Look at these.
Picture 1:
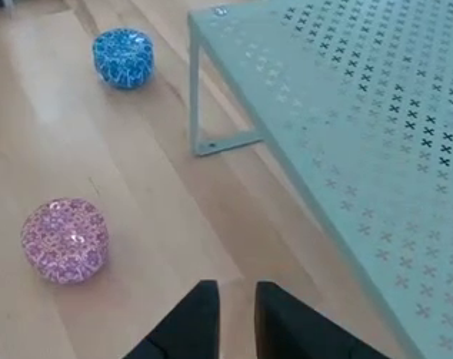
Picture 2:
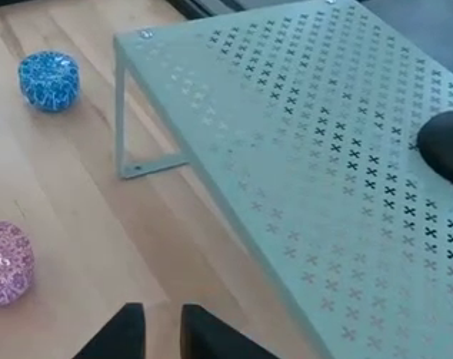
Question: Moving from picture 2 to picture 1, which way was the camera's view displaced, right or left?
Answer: left

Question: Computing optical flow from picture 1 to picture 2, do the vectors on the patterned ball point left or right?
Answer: left

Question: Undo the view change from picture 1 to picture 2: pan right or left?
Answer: left

